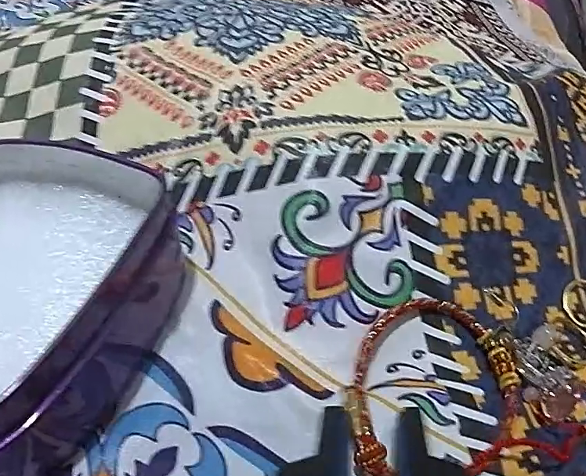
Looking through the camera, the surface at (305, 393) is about 12 cm away.
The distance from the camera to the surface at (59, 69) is 19 cm.
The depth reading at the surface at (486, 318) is 15 cm.
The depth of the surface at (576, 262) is 16 cm.
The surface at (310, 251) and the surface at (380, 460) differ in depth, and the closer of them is the surface at (380, 460).
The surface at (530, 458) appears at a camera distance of 11 cm.
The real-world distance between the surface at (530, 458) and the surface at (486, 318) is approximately 5 cm.
